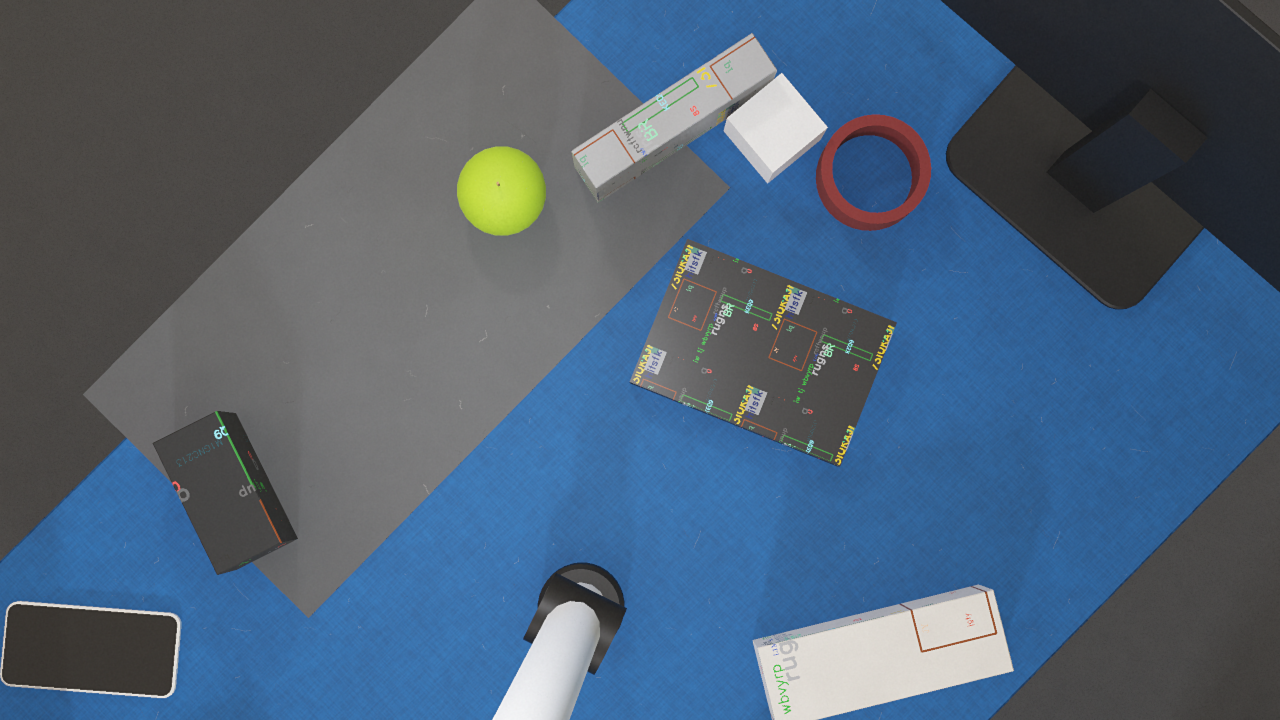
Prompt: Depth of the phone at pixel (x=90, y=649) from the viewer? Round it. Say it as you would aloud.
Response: One hundred fifty-nine centimetres.

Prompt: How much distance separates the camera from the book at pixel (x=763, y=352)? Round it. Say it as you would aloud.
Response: One hundred fifty-eight centimetres.

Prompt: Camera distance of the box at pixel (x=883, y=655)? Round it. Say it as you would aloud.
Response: One hundred fifty-three centimetres.

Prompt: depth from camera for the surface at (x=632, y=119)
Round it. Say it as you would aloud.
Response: One hundred fifty-three centimetres.

